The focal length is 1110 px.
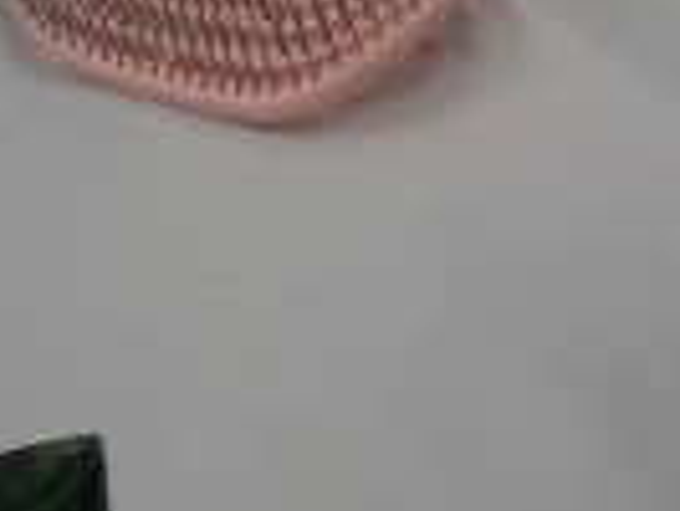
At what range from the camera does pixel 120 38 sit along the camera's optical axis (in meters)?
0.27

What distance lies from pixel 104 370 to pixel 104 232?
37mm

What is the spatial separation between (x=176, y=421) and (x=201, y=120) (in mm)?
83

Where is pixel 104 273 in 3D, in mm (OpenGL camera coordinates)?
(-44, -4, -227)

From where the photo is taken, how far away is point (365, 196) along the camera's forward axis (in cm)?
22.8

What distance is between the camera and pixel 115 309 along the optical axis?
0.721 feet

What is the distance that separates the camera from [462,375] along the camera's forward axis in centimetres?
19.1

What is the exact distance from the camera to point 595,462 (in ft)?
0.56

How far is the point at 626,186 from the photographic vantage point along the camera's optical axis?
21.6cm

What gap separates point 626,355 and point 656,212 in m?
0.04

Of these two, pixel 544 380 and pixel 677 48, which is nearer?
pixel 544 380

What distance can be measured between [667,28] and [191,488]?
0.15 metres

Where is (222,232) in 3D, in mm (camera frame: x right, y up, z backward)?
(-22, 4, -229)

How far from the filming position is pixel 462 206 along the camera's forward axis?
0.22 meters

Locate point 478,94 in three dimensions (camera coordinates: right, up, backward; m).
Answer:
(0.031, 0.035, -0.245)

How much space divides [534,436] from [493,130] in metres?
0.08

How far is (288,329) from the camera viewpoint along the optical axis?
8.12 inches

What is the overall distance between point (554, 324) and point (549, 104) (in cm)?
6.2

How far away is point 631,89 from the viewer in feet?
0.78
